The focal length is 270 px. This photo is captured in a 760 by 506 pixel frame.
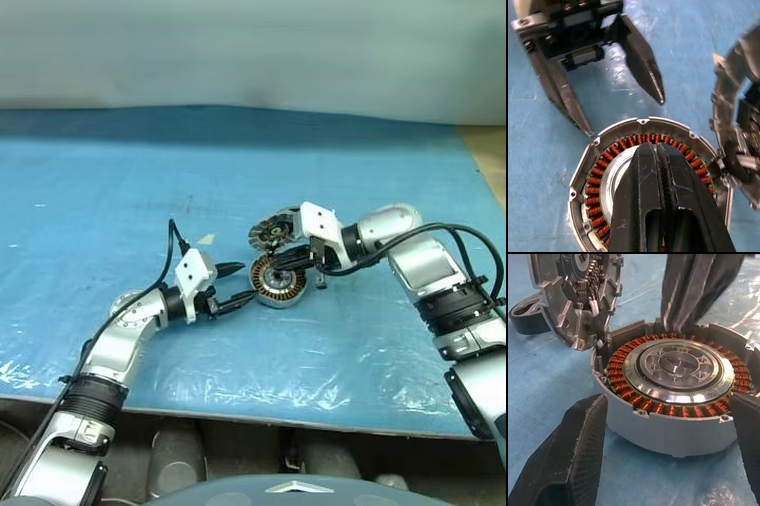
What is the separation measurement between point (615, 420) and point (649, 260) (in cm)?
34.0

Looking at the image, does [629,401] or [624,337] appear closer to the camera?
[629,401]

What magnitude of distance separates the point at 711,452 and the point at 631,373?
5.7cm

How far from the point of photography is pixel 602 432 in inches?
3.83

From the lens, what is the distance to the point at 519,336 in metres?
0.22

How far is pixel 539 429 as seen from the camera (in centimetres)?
14.6

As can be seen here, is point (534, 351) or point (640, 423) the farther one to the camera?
point (534, 351)

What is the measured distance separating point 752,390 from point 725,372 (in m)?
0.02

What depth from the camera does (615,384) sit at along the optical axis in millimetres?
137

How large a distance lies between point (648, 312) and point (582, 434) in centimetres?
20.9

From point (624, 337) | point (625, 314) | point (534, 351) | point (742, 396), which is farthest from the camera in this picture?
point (625, 314)

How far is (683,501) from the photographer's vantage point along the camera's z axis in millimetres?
116

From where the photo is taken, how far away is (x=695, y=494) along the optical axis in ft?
0.39

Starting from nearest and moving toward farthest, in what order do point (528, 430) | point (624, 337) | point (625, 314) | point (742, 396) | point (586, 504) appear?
point (586, 504) < point (742, 396) < point (528, 430) < point (624, 337) < point (625, 314)

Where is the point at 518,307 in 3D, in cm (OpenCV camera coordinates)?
(-10.0, -6.2, 22.7)

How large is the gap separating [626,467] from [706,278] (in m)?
0.10

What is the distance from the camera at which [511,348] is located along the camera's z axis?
8.23 inches

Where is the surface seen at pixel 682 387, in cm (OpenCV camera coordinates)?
(2.4, 0.4, 13.1)

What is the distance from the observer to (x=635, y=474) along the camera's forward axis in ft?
0.41

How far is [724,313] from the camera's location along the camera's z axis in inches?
10.26

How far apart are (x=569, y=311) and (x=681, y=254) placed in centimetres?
5.9

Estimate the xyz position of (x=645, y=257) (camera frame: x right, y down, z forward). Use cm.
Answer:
(1.8, -19.2, 40.9)
